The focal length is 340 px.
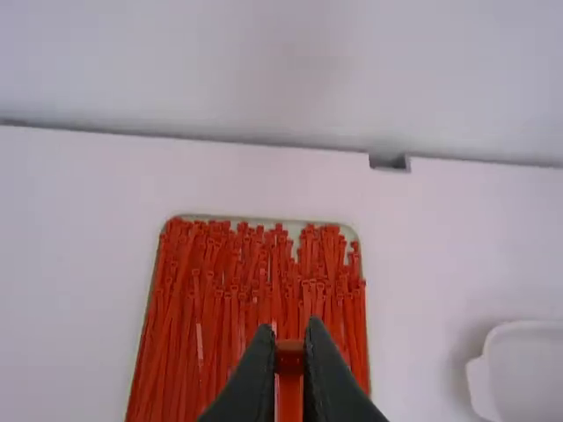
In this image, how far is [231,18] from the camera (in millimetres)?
372

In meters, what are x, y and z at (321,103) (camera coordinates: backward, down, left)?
(-0.478, -0.155, -0.045)

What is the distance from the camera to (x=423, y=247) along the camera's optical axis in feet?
1.575

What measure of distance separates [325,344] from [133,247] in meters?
0.413

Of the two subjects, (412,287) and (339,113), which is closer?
(412,287)

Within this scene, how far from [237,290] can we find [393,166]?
316mm

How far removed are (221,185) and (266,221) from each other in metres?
0.087

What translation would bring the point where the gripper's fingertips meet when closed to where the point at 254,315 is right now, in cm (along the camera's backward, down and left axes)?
(-31.2, 8.5, 4.1)

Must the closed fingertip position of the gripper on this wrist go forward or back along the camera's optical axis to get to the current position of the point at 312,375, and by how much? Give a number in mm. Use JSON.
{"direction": "back", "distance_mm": 21}

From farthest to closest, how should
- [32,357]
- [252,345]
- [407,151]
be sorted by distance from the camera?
[407,151] > [32,357] > [252,345]

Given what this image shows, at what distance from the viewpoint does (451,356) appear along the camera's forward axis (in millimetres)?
419

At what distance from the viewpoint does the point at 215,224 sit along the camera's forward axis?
0.451 m

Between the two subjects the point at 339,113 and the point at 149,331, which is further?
the point at 339,113

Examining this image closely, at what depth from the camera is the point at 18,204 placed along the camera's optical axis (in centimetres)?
44.3

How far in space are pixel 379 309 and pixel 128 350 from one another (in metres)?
0.300

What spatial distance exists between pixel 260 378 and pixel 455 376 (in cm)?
43.4

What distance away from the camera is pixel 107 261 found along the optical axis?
1.387ft

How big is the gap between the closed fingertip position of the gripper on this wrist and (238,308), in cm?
32.3

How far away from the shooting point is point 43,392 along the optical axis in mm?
355

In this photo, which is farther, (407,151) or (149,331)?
(407,151)

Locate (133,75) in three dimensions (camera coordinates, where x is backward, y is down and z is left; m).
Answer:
(-0.440, -0.180, 0.202)

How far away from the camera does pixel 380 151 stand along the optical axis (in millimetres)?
556

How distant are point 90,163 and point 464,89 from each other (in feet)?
1.709

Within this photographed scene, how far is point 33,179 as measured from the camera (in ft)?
1.511

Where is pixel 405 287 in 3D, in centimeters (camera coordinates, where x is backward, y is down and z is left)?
(-45.1, 9.7, -15.4)

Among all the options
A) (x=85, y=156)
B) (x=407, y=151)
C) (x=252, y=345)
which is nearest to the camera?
(x=252, y=345)

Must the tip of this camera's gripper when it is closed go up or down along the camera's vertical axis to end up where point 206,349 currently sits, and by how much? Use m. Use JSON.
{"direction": "down", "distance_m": 0.117}
